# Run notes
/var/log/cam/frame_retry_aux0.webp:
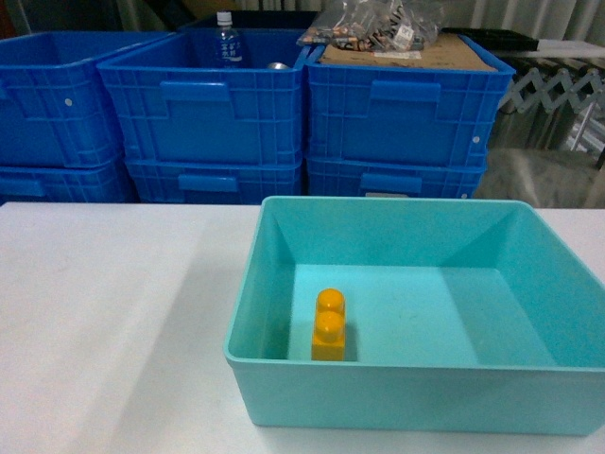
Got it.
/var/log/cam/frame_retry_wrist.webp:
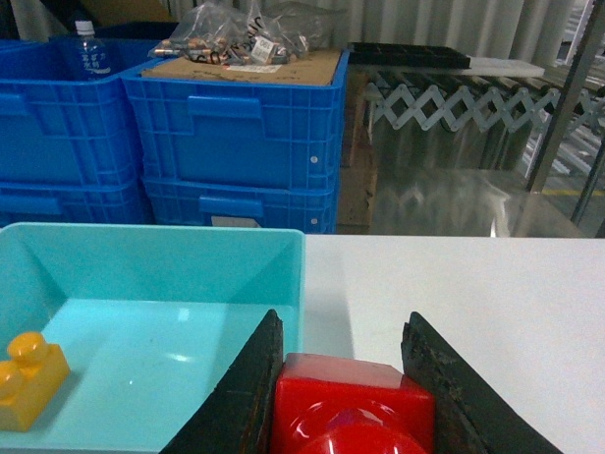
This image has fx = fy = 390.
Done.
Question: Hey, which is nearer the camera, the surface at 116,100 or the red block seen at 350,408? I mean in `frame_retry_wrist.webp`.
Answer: When the surface at 116,100 and the red block seen at 350,408 are compared by distance to the camera, the closer is the red block seen at 350,408.

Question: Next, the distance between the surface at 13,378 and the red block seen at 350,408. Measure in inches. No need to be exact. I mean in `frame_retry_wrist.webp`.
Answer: A string stretched from the surface at 13,378 to the red block seen at 350,408 would measure 13 in.

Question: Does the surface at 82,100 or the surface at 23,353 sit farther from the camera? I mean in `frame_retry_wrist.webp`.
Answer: For the surface at 82,100 versus the surface at 23,353, the deeper object is the surface at 82,100.

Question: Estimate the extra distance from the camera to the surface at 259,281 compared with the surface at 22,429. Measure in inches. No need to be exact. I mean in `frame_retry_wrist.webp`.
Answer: Measured from the camera, the surface at 259,281 sits behind the surface at 22,429 by 5 in.

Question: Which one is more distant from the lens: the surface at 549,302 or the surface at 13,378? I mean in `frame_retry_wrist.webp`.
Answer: From the camera's viewpoint, the farther of the surface at 549,302 and the surface at 13,378 is the surface at 549,302.

